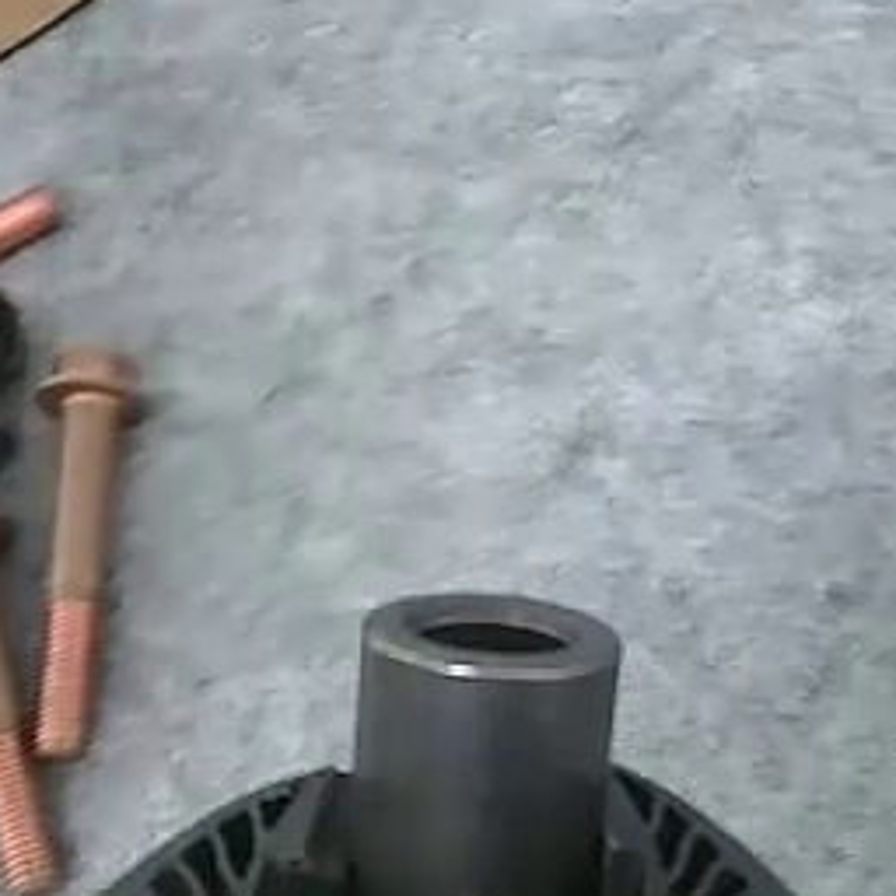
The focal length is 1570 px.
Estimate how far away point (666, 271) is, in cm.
28.9
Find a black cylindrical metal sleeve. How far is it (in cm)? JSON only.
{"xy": [484, 691], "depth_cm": 11.4}
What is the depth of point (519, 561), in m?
0.270
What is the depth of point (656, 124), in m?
0.303
